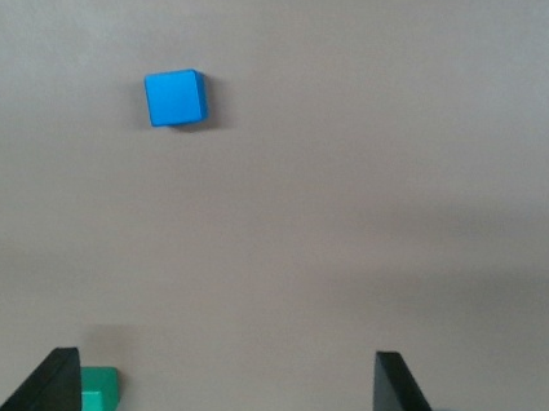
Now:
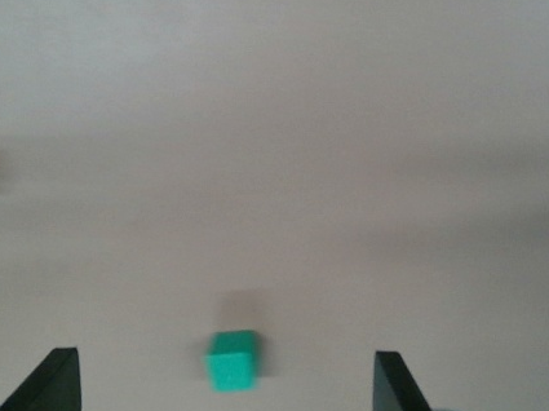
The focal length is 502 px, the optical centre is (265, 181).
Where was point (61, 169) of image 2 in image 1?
out of view
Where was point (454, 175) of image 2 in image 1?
[330, 234]
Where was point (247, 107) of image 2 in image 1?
[136, 140]
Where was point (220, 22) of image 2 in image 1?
[119, 52]
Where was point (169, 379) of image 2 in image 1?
out of view
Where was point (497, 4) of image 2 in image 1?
[386, 78]
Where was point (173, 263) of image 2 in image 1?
[41, 288]
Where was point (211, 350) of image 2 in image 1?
hidden
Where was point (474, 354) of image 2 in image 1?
out of view
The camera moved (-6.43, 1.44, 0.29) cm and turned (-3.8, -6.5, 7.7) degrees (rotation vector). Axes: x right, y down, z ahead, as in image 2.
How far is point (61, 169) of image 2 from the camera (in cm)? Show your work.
Match in image 1: out of view, so can't triangulate
Depth ≈ 57.8 cm
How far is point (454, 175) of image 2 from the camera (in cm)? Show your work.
Match in image 1: (330, 234)
Lens distortion: small
With the camera's turn undone = (330, 234) rotated by (3.8, 6.5, -7.7) degrees = (393, 188)
Shift in x = 393 - 454 = -61 px
Pixels from centre = 393 - 265 = 128 px
Depth = (focal length × move right - pixels from centre × move ahead) / shift = (502 × (-6.43) - 128 × 0.29) / (-61) = (-3227.86 - 37.12) / (-61) = -3264.98 / (-61) = 53.5 cm
